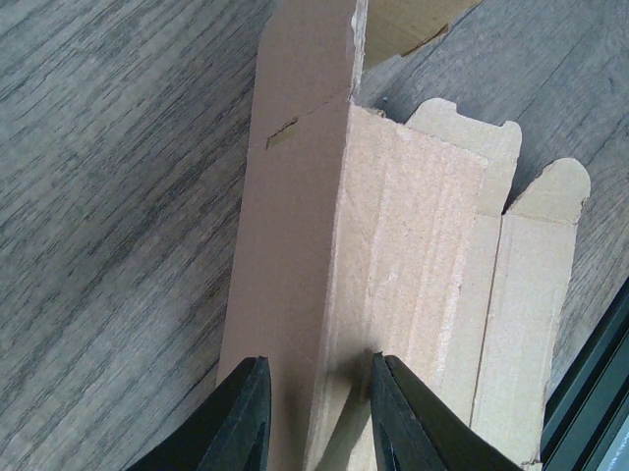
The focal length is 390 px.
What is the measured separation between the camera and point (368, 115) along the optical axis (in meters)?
0.08

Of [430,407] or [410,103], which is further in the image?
[410,103]

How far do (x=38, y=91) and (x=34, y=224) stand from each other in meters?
0.05

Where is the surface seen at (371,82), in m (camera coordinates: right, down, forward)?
(0.025, -0.074, 0.183)

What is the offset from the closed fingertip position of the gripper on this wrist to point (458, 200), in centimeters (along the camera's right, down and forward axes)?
(3.5, -4.4, 0.3)

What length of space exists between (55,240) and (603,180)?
296mm

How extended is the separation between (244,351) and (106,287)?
64 mm

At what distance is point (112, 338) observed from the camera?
0.497 ft

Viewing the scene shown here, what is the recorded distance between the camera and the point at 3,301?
5.48 inches

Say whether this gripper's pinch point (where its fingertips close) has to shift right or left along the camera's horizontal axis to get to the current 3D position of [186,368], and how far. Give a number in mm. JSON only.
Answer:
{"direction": "left", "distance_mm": 56}

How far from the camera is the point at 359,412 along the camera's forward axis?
0.301ft

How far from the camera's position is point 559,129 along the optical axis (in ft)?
0.73

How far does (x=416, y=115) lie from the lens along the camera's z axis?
0.17m

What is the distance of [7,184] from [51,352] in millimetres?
64

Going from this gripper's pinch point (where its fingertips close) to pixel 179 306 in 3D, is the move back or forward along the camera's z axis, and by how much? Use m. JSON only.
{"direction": "forward", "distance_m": 0.064}

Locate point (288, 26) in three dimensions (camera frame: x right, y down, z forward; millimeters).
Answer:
(-10, -71, 127)

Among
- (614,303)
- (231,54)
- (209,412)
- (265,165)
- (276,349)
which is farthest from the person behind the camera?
(614,303)

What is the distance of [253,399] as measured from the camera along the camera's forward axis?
7.6cm

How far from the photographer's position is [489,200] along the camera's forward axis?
0.20 m

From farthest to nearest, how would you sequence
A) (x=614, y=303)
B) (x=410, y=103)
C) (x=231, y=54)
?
(x=614, y=303) > (x=410, y=103) > (x=231, y=54)

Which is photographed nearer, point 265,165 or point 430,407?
point 430,407

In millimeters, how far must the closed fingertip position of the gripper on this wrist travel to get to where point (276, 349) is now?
16

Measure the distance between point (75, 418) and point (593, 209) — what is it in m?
0.29

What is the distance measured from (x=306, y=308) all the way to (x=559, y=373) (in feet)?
0.72

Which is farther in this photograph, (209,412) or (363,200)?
(363,200)

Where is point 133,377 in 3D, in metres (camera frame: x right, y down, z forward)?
(-0.075, 0.056, 0.155)

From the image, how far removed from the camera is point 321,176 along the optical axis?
0.297ft
